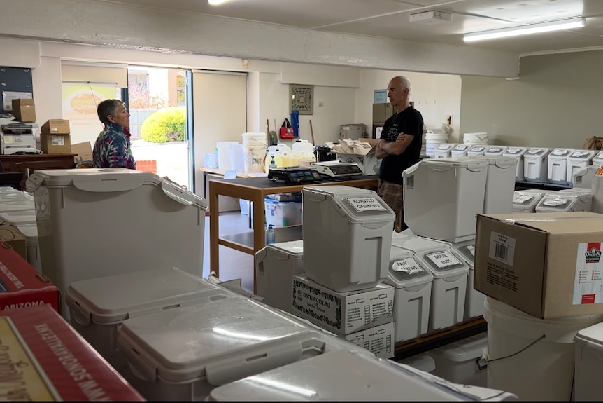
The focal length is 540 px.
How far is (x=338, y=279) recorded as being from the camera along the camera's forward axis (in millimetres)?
2441

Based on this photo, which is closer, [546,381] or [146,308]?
[146,308]

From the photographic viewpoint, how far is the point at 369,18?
174 inches

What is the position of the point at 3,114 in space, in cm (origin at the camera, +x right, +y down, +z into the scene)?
(-354, -103, 641)

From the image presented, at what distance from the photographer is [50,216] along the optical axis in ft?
5.70

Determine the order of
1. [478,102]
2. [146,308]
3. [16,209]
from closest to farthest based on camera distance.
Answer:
[146,308] < [16,209] < [478,102]

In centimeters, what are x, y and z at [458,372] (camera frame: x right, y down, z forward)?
(87, 95, 299)

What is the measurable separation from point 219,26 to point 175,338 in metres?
3.83

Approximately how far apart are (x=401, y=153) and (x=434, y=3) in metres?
1.11

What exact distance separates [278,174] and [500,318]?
8.98 feet

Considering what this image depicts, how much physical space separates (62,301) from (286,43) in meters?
3.64

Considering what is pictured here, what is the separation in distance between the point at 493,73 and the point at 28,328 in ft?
21.9

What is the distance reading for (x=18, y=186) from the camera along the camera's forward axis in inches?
221

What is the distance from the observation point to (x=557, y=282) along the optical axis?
5.87 ft

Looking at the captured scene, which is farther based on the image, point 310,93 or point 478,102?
point 310,93

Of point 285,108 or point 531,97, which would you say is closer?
point 531,97

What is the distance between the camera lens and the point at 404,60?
5754 millimetres

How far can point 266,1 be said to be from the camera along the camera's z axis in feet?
12.5

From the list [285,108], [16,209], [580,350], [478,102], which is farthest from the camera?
[285,108]

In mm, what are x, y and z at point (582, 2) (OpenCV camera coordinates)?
(1992, -1409, 3818)

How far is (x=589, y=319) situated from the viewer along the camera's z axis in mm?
1886

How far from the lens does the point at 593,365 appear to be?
5.71 feet

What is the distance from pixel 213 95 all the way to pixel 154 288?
24.3 feet
